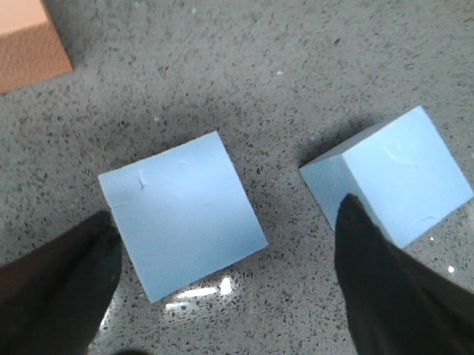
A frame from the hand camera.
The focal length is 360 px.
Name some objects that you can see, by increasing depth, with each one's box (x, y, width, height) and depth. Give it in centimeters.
light blue cube: [99, 132, 168, 170]; 16.4 cm
orange block: [0, 0, 73, 93]; 18.0 cm
light blue cube: [300, 106, 173, 142]; 19.5 cm

